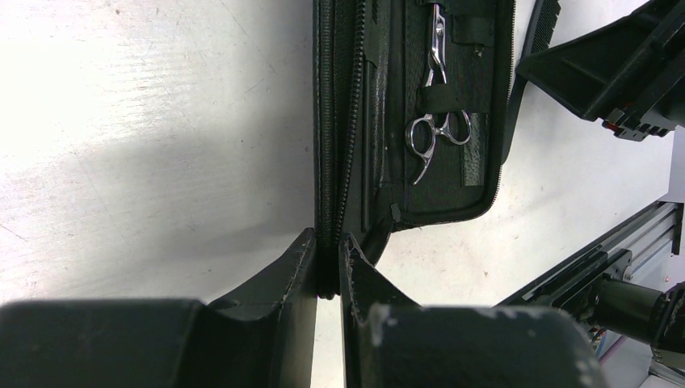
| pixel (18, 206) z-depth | 5 inches |
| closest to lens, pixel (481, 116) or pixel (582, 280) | Pixel (481, 116) |
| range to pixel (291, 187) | 8 inches |
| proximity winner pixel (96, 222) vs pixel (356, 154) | Pixel (96, 222) |
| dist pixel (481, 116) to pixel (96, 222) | 10 inches |
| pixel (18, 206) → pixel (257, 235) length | 4 inches |
